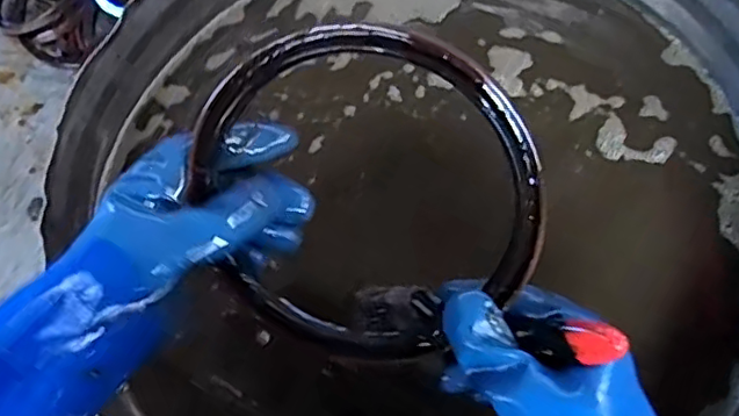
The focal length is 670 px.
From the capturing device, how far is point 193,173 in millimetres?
372

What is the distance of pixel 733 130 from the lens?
576 millimetres

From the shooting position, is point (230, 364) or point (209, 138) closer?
point (209, 138)

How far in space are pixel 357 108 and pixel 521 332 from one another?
0.300m

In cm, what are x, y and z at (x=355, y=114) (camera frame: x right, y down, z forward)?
(-1.3, -8.3, 59.9)

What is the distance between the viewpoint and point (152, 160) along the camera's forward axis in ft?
1.231

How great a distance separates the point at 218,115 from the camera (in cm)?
35.8

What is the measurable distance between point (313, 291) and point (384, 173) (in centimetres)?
11.7

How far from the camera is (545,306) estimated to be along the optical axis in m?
0.365

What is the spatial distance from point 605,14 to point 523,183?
360 mm

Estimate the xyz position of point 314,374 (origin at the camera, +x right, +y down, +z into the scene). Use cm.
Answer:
(-4.1, 12.5, 49.8)

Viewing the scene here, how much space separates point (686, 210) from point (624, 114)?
9.9cm

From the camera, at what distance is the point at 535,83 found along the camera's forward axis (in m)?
0.608

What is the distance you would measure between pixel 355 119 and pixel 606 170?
21.8 centimetres

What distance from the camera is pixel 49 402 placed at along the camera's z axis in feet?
1.072

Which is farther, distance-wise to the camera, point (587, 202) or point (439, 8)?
point (439, 8)

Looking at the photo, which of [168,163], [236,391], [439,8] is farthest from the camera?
[439,8]

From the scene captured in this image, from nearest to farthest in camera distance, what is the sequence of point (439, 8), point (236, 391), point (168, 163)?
point (168, 163) → point (236, 391) → point (439, 8)

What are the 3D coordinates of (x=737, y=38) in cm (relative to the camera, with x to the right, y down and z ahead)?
(29.7, -13.6, 55.1)

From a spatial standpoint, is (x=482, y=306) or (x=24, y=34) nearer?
(x=482, y=306)

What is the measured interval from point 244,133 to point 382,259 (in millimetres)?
218

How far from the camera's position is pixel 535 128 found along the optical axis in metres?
0.582

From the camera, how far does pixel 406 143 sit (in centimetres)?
58.5
